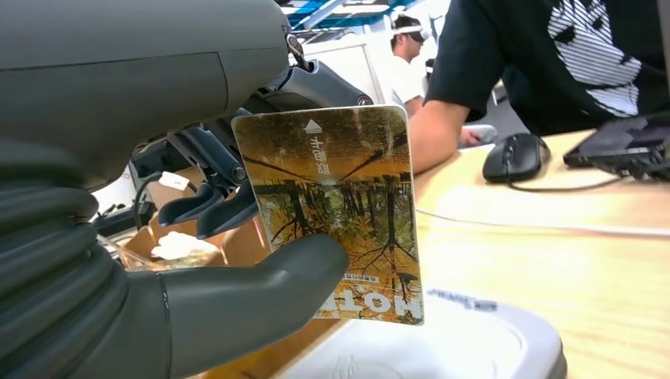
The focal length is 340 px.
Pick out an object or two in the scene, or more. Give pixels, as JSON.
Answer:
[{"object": "card reader", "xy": [442, 348]}, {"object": "room key", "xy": [348, 213]}]

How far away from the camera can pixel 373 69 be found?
69.1 cm
